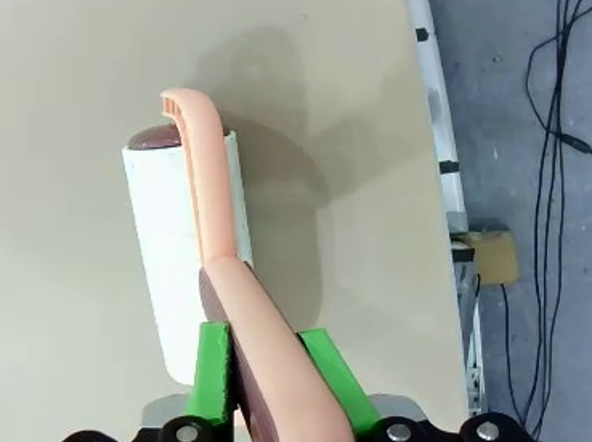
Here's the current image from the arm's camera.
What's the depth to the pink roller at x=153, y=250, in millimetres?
212 millimetres
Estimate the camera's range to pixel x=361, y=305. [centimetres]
25.2 centimetres
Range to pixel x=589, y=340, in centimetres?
105.9 centimetres
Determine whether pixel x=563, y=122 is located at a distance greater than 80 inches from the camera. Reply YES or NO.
NO
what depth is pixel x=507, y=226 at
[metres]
1.051 metres
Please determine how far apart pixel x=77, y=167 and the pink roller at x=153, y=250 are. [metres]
0.099 metres
